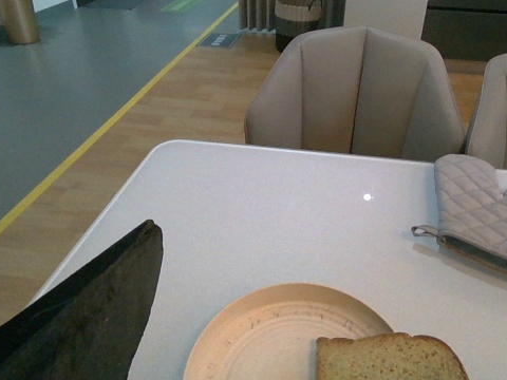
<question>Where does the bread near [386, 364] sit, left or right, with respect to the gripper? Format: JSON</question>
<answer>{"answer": "right"}</answer>
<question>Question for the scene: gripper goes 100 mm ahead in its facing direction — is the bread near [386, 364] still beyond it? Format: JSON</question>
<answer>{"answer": true}</answer>
